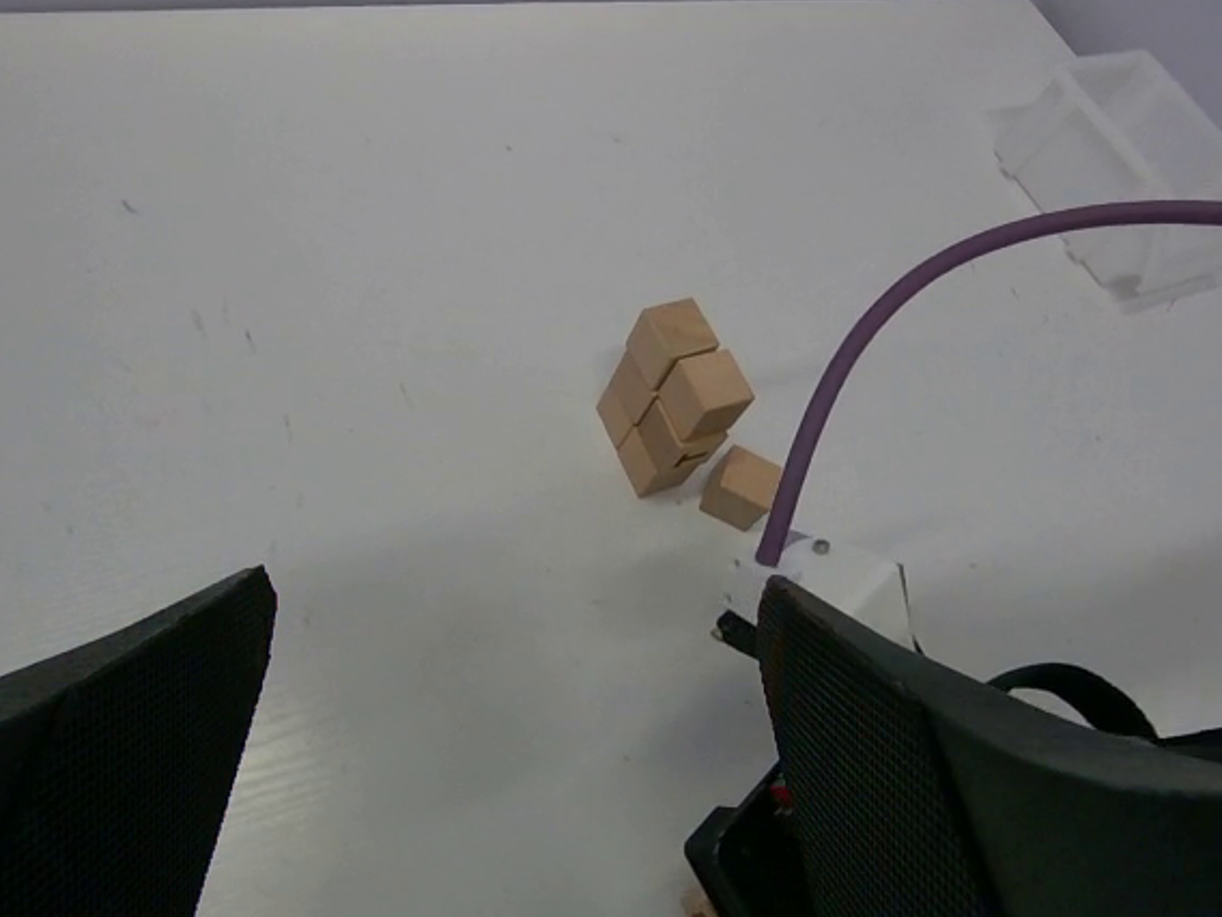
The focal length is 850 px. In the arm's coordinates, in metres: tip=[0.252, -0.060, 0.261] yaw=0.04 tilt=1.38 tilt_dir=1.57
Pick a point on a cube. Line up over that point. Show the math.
Cube: at (741, 489)
Spot straight below the gripper: (404, 794)
Offset right in the image ≈ 0.161 m
Offset up in the image ≈ 0.157 m
Image right, in the arm's axes = (cos(yaw), sin(yaw)) = (cos(0.04), sin(0.04)) = (0.999, 0.040)
Image up, in the arm's axes = (-sin(yaw), cos(yaw)) = (-0.040, 0.999)
Move = offset right × image right + offset up × image up = 0.161 × (0.999, 0.040) + 0.157 × (-0.040, 0.999) = (0.155, 0.163) m
New position = tip + move = (0.252, -0.060) + (0.155, 0.163) = (0.407, 0.103) m
Length of the move = √(0.155² + 0.163²) = 0.225 m
Lined up before the move (within 0.02 m)? 0.225 ≥ 0.02, so no
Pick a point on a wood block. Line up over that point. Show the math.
Wood block: at (672, 330)
Spot straight below the gripper: (404, 794)
Offset right in the image ≈ 0.103 m
Offset up in the image ≈ 0.204 m
Image right, in the arm's axes = (cos(yaw), sin(yaw)) = (cos(0.04), sin(0.04)) = (0.999, 0.040)
Image up, in the arm's axes = (-sin(yaw), cos(yaw)) = (-0.040, 0.999)
Move = offset right × image right + offset up × image up = 0.103 × (0.999, 0.040) + 0.204 × (-0.040, 0.999) = (0.095, 0.208) m
New position = tip + move = (0.252, -0.060) + (0.095, 0.208) = (0.347, 0.148) m
Length of the move = √(0.095² + 0.208²) = 0.229 m
Lined up before the move (within 0.02 m)? 0.229 ≥ 0.02, so no
